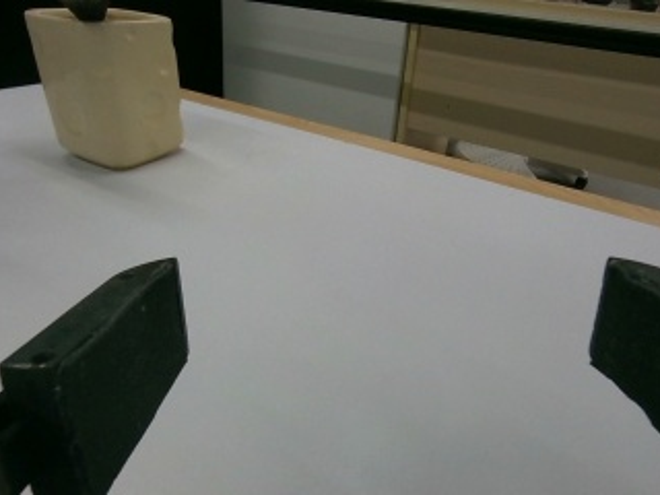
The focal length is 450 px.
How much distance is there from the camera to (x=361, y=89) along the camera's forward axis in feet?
5.002

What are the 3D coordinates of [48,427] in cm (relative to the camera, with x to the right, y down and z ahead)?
(-3.7, 2.4, 6.0)

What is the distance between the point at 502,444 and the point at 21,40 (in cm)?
138.8

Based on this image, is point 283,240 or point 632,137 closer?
point 283,240

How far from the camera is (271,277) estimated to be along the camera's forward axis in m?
0.259

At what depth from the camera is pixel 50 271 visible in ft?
0.828

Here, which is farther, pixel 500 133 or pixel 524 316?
pixel 500 133

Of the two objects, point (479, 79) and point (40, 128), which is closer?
point (40, 128)

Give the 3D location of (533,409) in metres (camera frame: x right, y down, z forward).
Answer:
(0.087, 0.069, 0.187)

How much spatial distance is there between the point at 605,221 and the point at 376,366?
251 mm

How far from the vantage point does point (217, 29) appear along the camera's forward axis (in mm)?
1422

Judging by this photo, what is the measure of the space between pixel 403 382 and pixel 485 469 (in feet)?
0.157

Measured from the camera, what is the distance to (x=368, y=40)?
1.437 meters

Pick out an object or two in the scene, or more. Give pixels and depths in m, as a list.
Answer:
- cup (110, 87): 0.331 m

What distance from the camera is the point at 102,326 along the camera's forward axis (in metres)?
0.068

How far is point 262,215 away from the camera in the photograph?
32.2 cm

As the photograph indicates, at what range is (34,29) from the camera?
1.097ft

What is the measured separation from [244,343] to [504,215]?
0.231 meters
